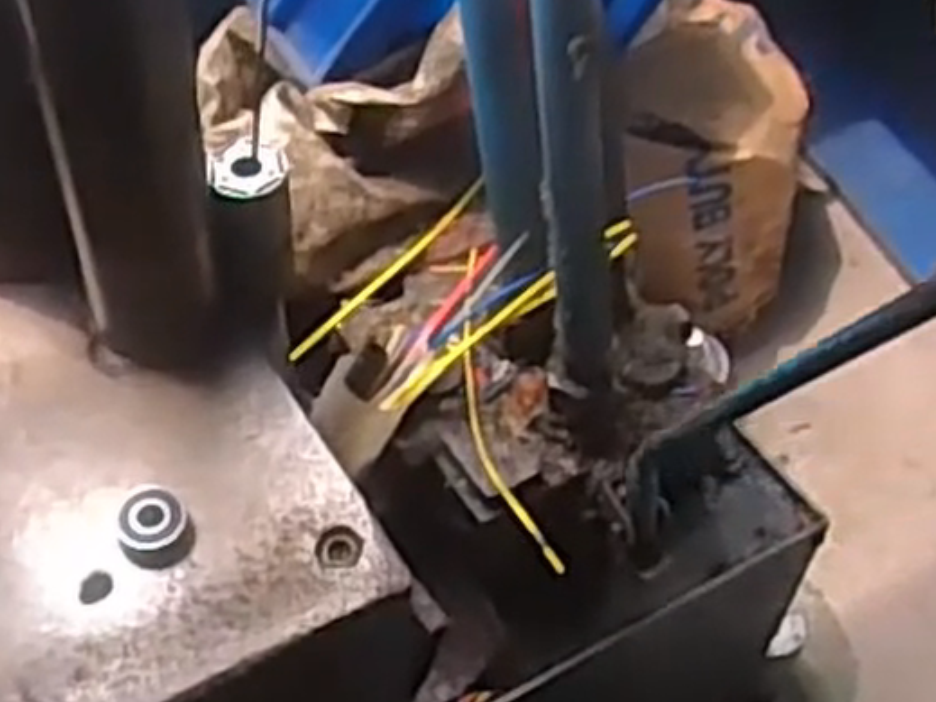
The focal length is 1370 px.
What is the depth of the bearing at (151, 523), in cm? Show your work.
Endpoints: (156, 487), (156, 570)
Real span ~ 3.5 cm
Apparent span = 570 - 487 = 83 px
Distance = focal length * real span / apparent span = 1370 * 3.5 / 83 = 57.8 cm
